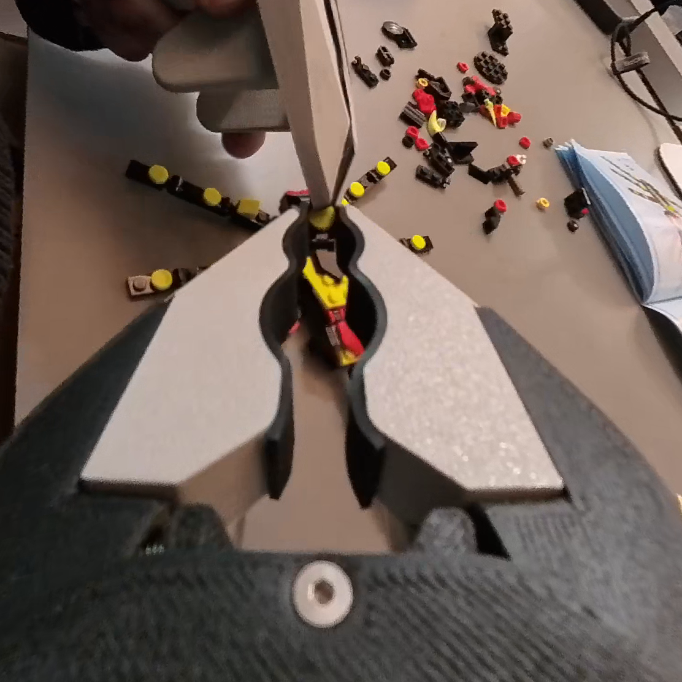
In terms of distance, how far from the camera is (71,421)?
0.07m

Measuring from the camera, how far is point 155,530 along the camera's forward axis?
65 millimetres

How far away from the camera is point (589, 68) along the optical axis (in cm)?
46.3

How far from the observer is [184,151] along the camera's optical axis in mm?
220

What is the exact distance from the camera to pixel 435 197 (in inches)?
11.48

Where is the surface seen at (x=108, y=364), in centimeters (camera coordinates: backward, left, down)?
(-8.2, 3.8, 0.3)

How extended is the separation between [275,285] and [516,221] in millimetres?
264

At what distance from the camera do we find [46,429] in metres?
0.07

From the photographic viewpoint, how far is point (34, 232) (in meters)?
0.18

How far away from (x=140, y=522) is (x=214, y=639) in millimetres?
18

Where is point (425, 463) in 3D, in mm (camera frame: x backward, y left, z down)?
(-71, -11, 15)

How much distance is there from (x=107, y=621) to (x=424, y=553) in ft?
0.11

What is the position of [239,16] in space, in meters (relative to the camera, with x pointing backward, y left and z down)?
(-0.139, 0.032, -0.103)

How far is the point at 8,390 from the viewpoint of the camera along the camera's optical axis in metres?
0.17

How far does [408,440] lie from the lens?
73 millimetres

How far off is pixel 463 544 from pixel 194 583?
30 mm
